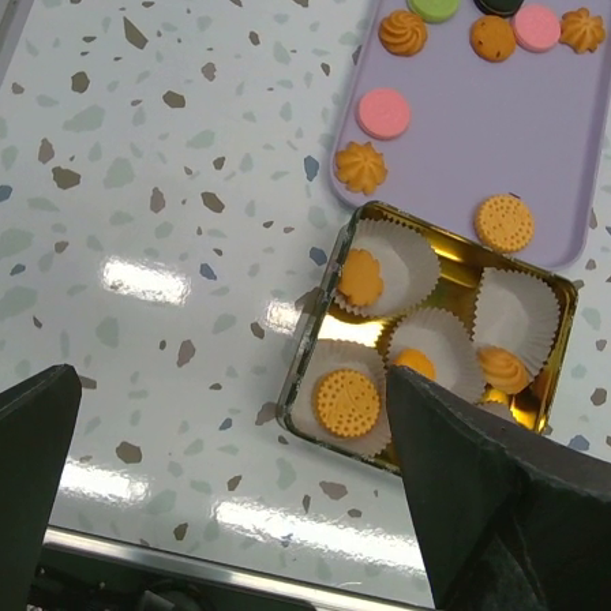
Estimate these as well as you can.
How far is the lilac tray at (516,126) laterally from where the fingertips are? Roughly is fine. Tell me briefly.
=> Maybe 231 mm right.
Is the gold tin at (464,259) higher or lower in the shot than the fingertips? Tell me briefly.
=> In the shot, the gold tin at (464,259) appears higher than the fingertips.
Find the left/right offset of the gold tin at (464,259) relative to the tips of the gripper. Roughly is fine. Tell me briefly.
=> Roughly 162 mm right for the gold tin at (464,259).
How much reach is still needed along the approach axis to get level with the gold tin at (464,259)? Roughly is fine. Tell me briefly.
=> Approx. 197 mm.
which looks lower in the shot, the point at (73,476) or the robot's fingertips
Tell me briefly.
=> The point at (73,476) is lower in the shot.
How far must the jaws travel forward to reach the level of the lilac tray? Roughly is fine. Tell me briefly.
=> The lilac tray is 323 mm ahead.
